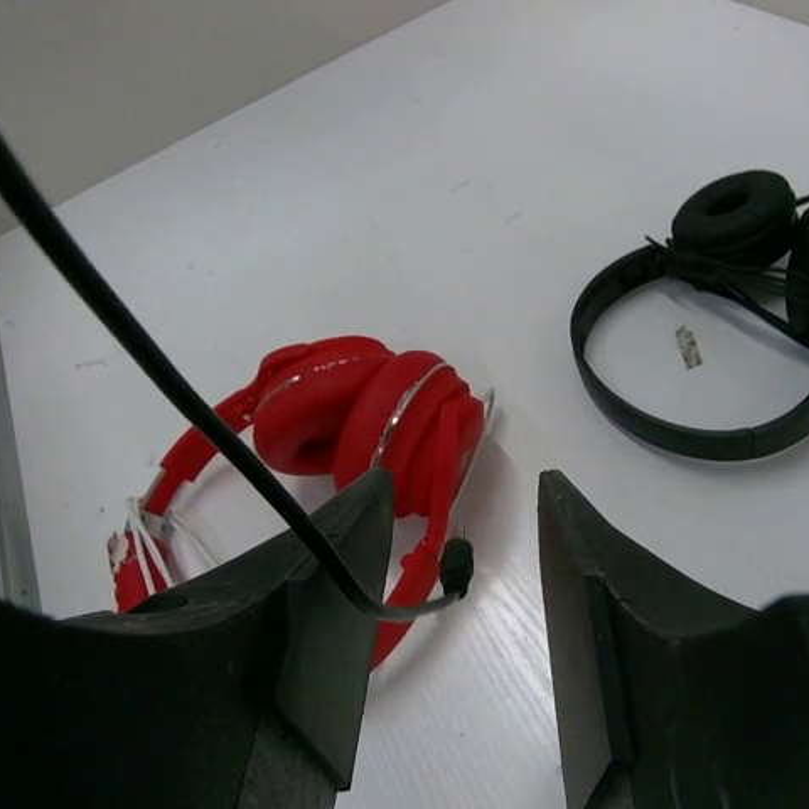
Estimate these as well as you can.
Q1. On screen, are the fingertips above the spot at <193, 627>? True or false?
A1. true

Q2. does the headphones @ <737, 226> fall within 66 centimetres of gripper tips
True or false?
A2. true

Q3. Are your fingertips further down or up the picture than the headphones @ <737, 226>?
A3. down

